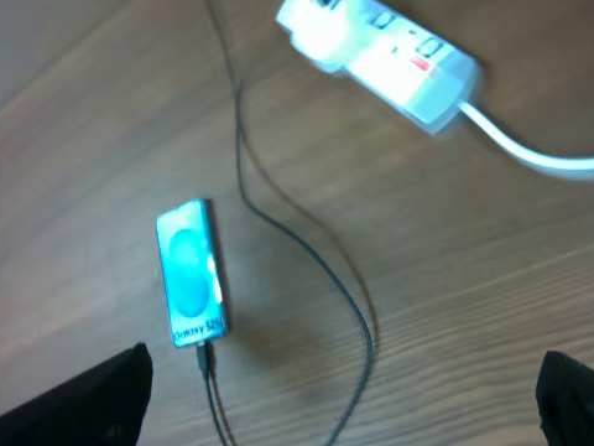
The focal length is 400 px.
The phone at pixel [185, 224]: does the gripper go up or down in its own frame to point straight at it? Down.
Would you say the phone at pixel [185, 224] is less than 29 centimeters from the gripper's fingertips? Nope.
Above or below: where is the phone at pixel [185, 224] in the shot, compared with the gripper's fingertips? Above.
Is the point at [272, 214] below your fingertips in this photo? Nope.
